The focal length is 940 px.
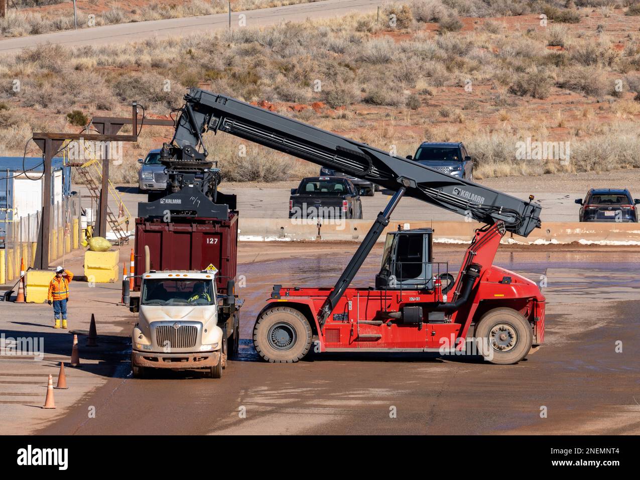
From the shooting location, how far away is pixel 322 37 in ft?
251

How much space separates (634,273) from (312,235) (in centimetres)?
1159

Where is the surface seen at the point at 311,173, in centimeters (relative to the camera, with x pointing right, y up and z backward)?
(-46, 356, -5087)

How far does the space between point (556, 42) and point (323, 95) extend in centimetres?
2271

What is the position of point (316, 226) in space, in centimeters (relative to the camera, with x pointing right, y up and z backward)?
(-11, 50, -3428)

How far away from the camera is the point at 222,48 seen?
73.8 metres

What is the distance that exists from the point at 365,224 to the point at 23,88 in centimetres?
3772

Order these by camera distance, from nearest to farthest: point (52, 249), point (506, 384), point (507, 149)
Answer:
point (506, 384)
point (52, 249)
point (507, 149)

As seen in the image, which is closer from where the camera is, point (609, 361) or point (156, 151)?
point (609, 361)

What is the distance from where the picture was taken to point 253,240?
3415 centimetres

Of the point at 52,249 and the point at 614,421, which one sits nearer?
the point at 614,421

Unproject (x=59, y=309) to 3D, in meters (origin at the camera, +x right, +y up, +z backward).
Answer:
(-5.60, -1.50, -20.32)

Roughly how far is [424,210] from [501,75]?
30121mm

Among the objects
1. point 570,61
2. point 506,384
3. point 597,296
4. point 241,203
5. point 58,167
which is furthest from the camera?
point 570,61

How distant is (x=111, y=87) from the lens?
64536mm

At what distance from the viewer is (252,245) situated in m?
33.3

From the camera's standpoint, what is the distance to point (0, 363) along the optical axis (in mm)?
17036

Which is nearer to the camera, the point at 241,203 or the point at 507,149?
the point at 241,203

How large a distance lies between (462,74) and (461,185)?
52125 mm

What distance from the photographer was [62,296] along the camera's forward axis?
20.2m

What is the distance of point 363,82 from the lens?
220 ft
